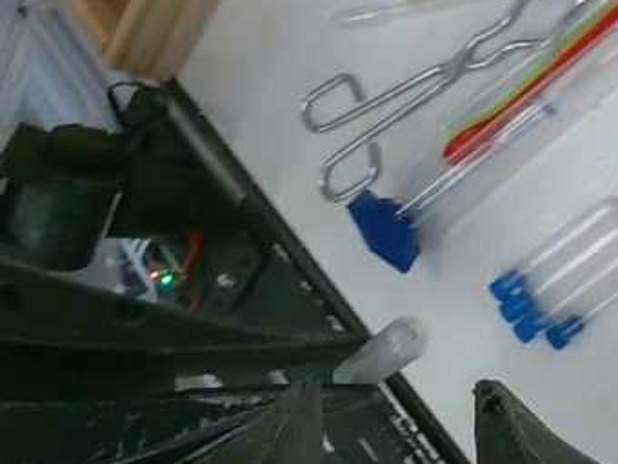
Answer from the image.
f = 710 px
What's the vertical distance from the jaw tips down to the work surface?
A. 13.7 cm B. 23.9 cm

B

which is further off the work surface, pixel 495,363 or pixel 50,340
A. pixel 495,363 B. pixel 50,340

B

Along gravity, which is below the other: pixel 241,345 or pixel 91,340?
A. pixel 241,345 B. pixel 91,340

A

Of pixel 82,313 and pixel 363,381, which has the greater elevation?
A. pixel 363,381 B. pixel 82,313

B

